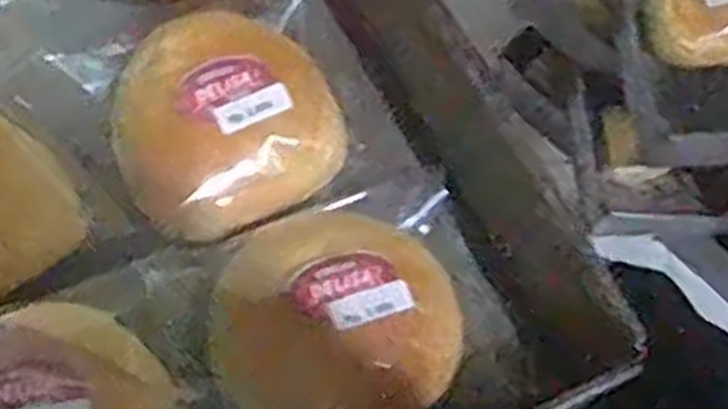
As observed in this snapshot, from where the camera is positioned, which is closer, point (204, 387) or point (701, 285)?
point (204, 387)

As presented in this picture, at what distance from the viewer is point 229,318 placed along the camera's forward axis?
369 millimetres

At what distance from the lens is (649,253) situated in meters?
1.053

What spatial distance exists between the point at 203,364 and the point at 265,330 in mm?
26

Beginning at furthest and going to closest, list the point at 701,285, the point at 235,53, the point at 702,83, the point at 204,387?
the point at 701,285
the point at 702,83
the point at 235,53
the point at 204,387

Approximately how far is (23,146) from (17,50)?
7.1 centimetres

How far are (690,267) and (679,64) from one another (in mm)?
211

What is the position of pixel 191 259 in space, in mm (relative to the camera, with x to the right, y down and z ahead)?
(-65, 21, 381)

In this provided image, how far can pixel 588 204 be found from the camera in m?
1.038

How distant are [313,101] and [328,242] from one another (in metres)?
0.066

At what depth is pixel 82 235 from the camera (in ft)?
1.233

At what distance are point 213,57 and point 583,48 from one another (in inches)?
26.50

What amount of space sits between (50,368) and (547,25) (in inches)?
30.75

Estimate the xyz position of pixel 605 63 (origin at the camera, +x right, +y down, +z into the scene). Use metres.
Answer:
(0.225, -0.132, 1.002)

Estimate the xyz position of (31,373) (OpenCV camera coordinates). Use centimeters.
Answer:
(-11.4, 5.8, 33.5)

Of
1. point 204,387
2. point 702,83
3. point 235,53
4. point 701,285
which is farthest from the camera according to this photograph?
point 701,285

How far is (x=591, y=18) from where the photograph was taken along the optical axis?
1.007 meters

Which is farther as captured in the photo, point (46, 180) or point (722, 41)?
point (722, 41)

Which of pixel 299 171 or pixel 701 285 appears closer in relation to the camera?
pixel 299 171

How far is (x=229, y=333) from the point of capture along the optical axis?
1.209 feet

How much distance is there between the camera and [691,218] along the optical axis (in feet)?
3.327

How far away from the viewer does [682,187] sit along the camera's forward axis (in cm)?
100.1

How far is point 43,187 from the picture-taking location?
380mm
